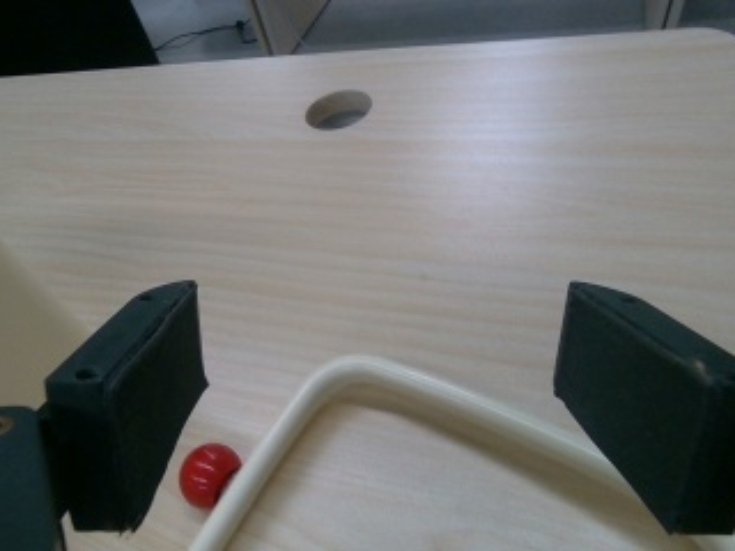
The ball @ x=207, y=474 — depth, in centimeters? 19.1 cm.
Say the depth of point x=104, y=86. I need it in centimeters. 47.3 cm.
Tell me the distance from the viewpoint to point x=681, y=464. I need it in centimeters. 7.3 cm.
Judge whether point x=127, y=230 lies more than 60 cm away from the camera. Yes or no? No.
